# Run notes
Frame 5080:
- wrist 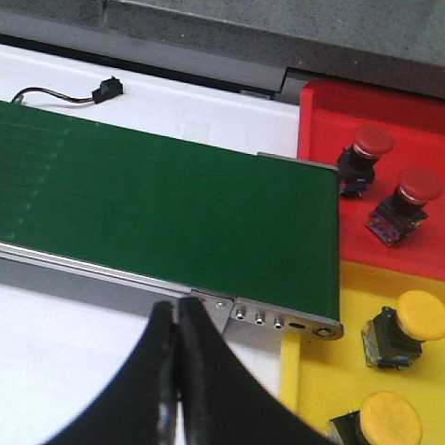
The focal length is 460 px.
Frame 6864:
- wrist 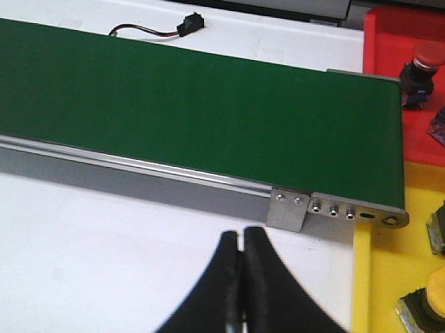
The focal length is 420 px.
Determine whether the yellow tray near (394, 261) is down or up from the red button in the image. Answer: down
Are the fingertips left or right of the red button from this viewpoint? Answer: left
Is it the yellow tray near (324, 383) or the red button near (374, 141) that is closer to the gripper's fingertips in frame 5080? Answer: yellow tray
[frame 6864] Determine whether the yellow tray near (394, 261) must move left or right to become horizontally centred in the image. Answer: left
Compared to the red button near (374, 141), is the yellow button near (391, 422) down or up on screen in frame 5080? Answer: down
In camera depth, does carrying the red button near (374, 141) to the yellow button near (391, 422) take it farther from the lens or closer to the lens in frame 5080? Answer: closer
